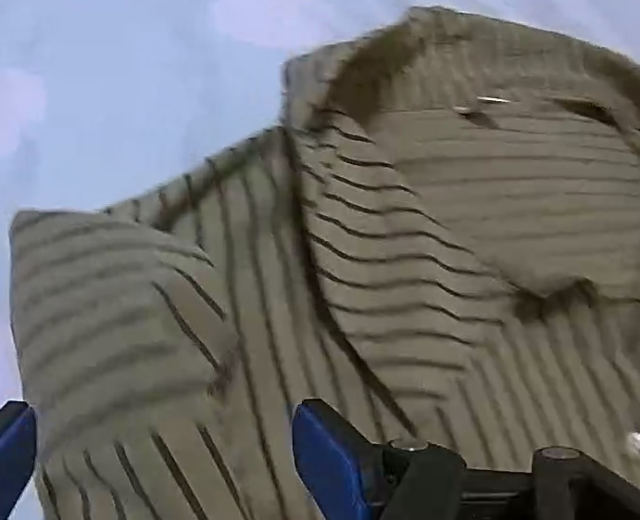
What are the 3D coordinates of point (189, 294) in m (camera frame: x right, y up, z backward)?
(-0.044, -0.012, -0.230)

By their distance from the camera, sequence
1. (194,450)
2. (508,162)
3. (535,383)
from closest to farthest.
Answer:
(194,450)
(535,383)
(508,162)

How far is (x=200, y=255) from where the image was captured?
0.250 meters

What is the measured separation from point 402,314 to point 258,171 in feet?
0.269

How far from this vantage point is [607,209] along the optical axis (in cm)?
31.5

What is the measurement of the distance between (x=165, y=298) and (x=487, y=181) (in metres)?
0.162

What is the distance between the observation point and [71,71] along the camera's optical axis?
1.053 feet

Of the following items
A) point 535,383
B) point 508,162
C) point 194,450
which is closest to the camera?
point 194,450

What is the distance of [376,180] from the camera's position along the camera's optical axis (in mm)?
272

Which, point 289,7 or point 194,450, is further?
point 289,7

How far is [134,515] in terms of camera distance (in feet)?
0.626

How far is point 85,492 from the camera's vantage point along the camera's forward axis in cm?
19.3

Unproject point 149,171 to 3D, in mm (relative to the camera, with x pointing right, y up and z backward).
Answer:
(-73, 38, -290)

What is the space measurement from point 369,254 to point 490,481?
0.167m

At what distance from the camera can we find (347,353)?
248 mm

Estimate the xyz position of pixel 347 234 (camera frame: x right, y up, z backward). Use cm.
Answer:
(1.0, 0.9, -25.9)

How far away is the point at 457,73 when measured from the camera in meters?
0.355

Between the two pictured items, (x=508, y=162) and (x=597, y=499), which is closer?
(x=597, y=499)

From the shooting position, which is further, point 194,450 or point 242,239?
point 242,239

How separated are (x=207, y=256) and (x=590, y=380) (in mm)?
160

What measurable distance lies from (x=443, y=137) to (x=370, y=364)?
13.1 cm

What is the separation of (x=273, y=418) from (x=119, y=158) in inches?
5.39

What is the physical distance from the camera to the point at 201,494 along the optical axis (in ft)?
0.643
